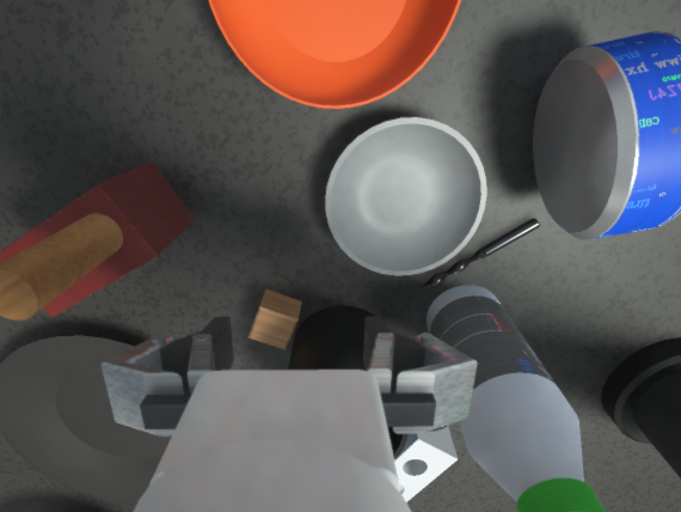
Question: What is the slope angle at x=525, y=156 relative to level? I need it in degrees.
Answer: approx. 0 degrees

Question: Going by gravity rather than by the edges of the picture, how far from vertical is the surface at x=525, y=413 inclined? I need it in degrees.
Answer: approx. 23 degrees

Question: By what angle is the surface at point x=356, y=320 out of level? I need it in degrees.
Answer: approx. 90 degrees

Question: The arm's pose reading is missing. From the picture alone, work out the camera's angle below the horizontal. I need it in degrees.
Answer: approx. 67 degrees

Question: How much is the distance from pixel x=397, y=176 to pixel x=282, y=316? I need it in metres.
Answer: approx. 0.111 meters

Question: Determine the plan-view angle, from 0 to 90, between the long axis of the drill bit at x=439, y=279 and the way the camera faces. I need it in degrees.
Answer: approx. 54 degrees

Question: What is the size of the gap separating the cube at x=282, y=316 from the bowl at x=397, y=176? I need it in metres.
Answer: approx. 0.054 meters

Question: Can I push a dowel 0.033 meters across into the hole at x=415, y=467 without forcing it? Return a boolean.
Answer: false

